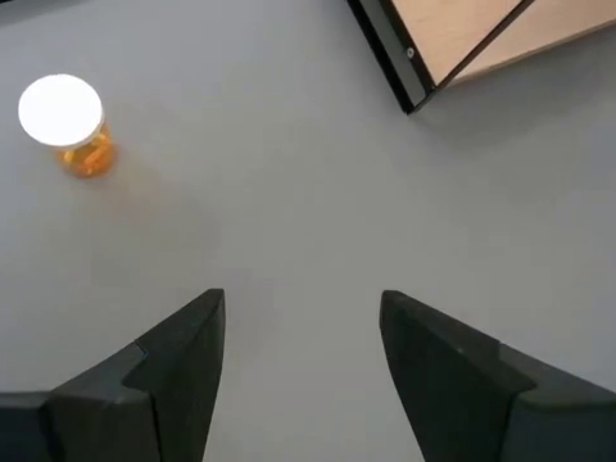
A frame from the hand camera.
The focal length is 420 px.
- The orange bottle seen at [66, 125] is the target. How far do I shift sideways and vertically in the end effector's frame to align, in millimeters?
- Go 126 millimeters to the left and 34 millimeters up.
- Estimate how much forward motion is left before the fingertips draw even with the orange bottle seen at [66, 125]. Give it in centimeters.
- Estimated 14.7 centimeters.
